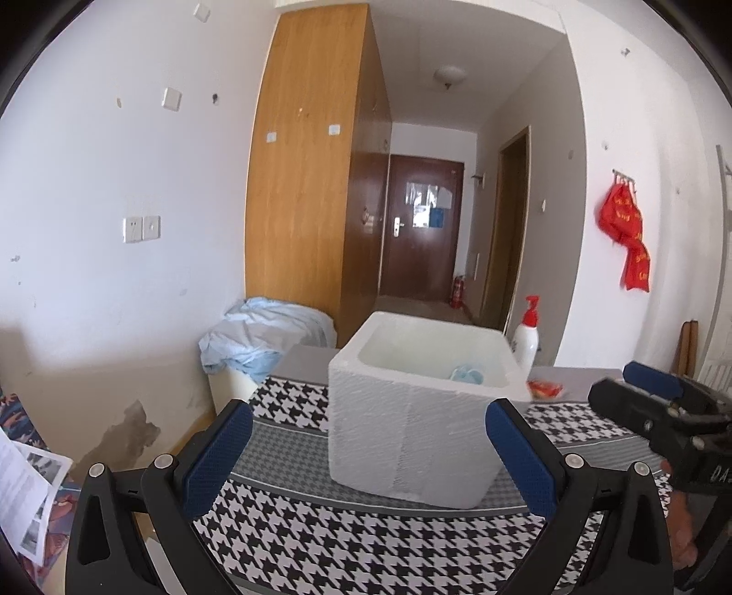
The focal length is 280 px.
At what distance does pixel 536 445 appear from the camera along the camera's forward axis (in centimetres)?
7.3

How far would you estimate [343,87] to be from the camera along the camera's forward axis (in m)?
1.129

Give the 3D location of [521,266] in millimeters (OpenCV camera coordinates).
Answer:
(1203, -407, 1950)

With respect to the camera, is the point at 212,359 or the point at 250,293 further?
the point at 250,293

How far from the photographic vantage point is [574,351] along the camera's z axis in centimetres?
131.5

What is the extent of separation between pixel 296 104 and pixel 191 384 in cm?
155.2

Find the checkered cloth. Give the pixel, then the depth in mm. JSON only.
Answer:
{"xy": [320, 540], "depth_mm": 213}

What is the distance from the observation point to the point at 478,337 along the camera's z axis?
1.147ft

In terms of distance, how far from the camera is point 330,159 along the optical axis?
1281 mm

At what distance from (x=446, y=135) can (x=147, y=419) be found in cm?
430.5

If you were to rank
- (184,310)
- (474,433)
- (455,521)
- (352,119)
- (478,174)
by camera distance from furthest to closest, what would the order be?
1. (478,174)
2. (352,119)
3. (184,310)
4. (455,521)
5. (474,433)

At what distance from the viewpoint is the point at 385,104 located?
2.285m

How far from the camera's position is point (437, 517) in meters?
0.247

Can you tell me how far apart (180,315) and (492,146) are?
333.3 centimetres

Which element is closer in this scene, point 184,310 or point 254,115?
point 184,310

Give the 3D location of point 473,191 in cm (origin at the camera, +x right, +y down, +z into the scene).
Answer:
(145.6, -175.8, 343.2)

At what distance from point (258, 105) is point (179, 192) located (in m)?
0.804

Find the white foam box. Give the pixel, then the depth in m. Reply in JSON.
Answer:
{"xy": [412, 412], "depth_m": 0.227}

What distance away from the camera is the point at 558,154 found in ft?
4.134
